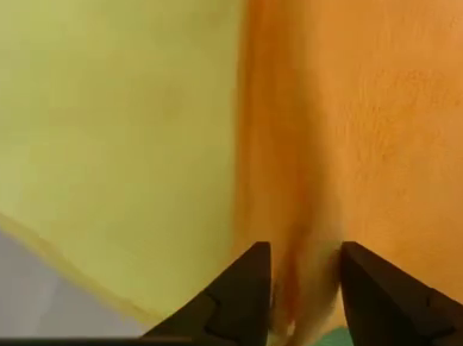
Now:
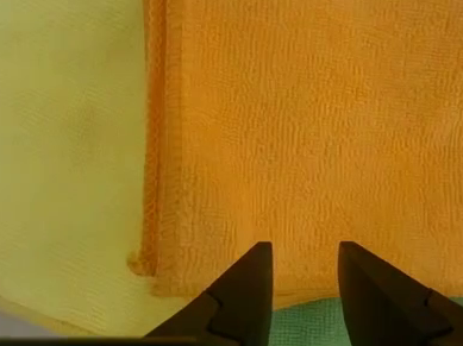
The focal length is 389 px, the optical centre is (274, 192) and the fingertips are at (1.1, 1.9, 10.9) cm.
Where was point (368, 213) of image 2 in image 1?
[459, 237]
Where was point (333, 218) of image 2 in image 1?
[418, 239]
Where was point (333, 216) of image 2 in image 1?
[418, 237]
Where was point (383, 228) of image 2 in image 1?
out of view
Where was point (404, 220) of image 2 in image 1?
out of view
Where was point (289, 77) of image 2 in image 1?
[388, 79]
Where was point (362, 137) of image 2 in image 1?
[458, 149]
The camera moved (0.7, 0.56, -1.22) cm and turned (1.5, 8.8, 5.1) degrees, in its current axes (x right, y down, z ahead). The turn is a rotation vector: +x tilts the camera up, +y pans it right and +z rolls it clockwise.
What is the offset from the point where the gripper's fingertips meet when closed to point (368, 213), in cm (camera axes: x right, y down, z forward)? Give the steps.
Same point in image 1: (459, 237)
Lens distortion: small
Corrected for the turn = (459, 237) rotated by (-1.5, -8.8, -5.1) degrees = (394, 231)
Disparity in x = 394 - 368 = 26 px
Pixels from centre = 394 - 274 = 120 px
Depth = (focal length × move right - pixels from centre × move ahead) / disparity = (389 × 0.7 - 120 × (-1.22)) / 26 = (272.3 - (-146.4)) / 26 = 418.7 / 26 = 16.1 cm
Right of the camera = (x - centre x) × depth / focal length = (368 - 274) × 16.1 / 389 = 3.9 cm
Down from the camera = (y - centre y) × depth / focal length = (213 - 192) × 16.1 / 389 = 0.9 cm
From the fingertips = (right, down, depth) - fingertips = (3.9, 0.9, 16.1) - (1.1, 1.9, 10.9) = (2.8, -1.0, 5.2) cm
Between the fingers? no
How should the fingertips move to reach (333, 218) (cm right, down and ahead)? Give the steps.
Same point in image 1: (418, 239)
Lens distortion: small
Corrected for the turn = (418, 239) rotated by (-1.5, -8.8, -5.1) degrees = (357, 237)
Disparity in x = 357 - 333 = 24 px
Pixels from centre = 357 - 274 = 83 px
Depth = (focal length × move right - pixels from centre × move ahead) / disparity = (389 × 0.7 - 83 × (-1.22)) / 24 = (272.3 - (-101.26)) / 24 = 373.56 / 24 = 15.6 cm
Right of the camera = (x - centre x) × depth / focal length = (333 - 274) × 15.6 / 389 = 2.4 cm
Down from the camera = (y - centre y) × depth / focal length = (218 - 192) × 15.6 / 389 = 1.0 cm
From the fingertips = (right, down, depth) - fingertips = (2.4, 1.0, 15.6) - (1.1, 1.9, 10.9) = (1.3, -0.9, 4.7) cm
Between the fingers? no
